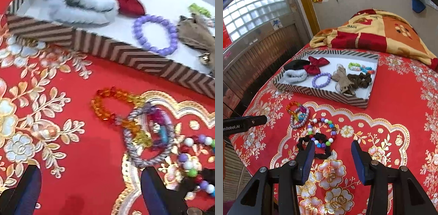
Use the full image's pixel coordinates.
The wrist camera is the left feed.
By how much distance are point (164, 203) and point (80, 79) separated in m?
0.164

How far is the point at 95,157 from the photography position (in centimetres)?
19.4

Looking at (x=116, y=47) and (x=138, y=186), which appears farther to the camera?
(x=116, y=47)

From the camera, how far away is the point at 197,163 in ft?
0.700

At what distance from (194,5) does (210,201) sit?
0.299 meters

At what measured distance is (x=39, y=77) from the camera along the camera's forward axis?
0.703ft

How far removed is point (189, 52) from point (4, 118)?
24.2 centimetres

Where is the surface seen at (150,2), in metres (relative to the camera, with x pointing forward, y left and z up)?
(0.301, -0.068, 0.163)

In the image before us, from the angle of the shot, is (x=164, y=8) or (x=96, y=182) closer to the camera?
(x=96, y=182)

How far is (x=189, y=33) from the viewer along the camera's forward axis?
267 millimetres

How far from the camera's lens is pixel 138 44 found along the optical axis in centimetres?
25.6

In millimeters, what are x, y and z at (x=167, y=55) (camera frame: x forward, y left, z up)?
(261, -77, 66)

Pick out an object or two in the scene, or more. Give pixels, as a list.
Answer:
- orange bead bracelet (114,103)

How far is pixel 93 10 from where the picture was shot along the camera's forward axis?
235 mm

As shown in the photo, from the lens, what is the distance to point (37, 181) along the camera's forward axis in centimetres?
11.1

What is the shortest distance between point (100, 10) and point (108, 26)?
0.027 m

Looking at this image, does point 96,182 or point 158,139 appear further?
point 158,139

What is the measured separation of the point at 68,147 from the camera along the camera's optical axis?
0.631 ft
